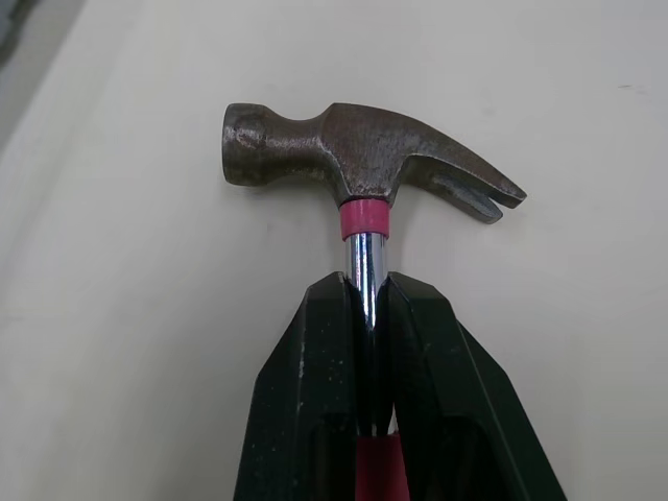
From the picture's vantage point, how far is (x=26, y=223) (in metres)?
0.11

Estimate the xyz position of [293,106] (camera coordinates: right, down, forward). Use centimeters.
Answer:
(-1.2, -4.2, 11.8)

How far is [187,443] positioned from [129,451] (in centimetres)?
1.3

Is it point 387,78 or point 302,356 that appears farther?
point 387,78

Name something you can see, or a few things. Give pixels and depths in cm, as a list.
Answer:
- hammer (355, 146): 10.0 cm

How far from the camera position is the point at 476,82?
0.12m

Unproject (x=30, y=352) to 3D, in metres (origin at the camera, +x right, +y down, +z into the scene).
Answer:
(-0.074, 0.024, 0.099)

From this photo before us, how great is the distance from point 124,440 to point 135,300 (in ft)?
0.11

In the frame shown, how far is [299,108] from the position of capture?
0.12 metres

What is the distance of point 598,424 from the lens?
9.4cm

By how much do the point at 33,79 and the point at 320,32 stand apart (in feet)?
0.28

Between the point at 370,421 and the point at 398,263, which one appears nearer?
the point at 370,421

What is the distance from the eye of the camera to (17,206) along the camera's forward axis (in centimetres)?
10.9

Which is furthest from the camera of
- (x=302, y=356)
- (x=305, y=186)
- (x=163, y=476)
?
(x=305, y=186)

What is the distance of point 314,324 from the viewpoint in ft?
0.23

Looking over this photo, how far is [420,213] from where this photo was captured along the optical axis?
11.1cm

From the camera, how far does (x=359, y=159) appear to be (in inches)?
3.93

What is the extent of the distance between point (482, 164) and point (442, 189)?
12 millimetres
